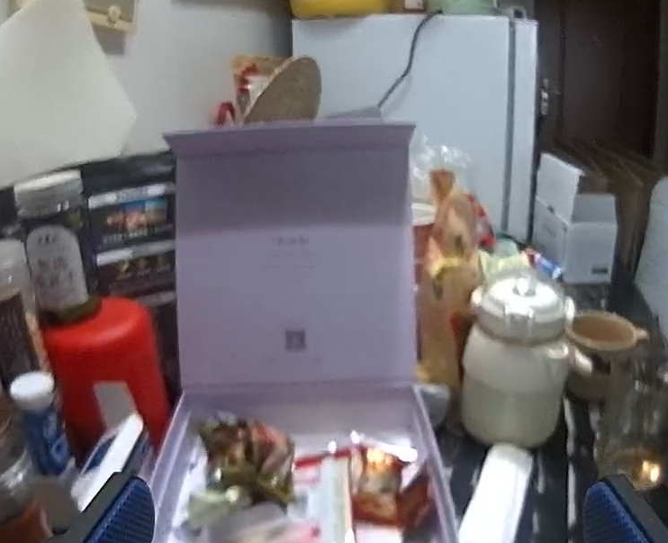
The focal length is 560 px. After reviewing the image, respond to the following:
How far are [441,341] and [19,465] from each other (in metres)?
0.38

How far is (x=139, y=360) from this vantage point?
1.418 ft

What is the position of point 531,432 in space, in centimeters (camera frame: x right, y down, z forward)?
(17.9, 14.5, 46.7)

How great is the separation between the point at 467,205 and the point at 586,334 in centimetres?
23.1

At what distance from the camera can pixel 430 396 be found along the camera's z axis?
51.0 centimetres

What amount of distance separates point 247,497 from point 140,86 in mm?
627

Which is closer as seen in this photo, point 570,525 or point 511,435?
point 570,525

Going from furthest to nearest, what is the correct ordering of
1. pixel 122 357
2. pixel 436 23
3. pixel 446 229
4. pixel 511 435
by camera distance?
pixel 436 23, pixel 446 229, pixel 511 435, pixel 122 357

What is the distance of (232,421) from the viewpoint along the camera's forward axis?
0.43 meters

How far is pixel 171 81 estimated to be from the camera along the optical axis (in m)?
0.85

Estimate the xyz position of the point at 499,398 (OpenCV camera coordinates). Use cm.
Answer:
(14.5, 11.0, 46.3)

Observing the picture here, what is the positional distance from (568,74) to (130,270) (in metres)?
3.75

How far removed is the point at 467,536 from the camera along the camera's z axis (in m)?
0.37

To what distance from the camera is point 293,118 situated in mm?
846

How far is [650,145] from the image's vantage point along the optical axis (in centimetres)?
341.9

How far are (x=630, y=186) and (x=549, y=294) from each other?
78.5cm

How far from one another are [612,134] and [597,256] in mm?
3199

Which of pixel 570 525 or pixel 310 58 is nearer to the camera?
pixel 570 525

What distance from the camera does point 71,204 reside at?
40.1cm

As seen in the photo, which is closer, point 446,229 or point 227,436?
point 227,436

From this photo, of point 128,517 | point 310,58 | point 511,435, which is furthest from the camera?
point 310,58

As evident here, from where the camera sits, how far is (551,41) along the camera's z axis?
11.291 feet

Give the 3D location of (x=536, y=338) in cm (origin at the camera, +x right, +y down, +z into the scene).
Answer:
(16.9, 5.4, 44.0)
